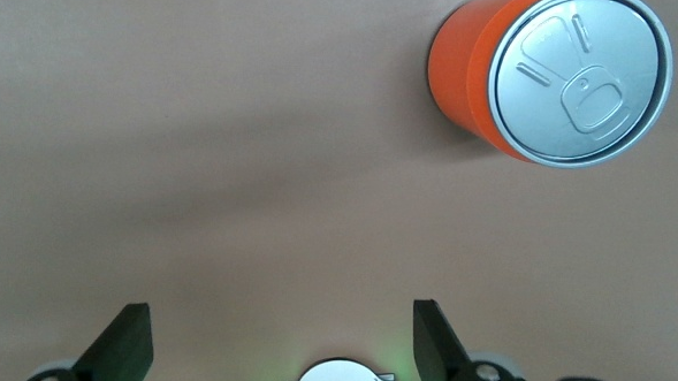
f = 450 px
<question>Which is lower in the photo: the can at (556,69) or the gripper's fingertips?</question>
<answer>The gripper's fingertips.</answer>
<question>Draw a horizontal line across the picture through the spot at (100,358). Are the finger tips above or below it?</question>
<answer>Above.</answer>
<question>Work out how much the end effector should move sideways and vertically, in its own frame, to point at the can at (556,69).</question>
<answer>Right: 23.1 cm, then up: 10.0 cm.</answer>
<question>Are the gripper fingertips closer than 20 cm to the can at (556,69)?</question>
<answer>No.</answer>
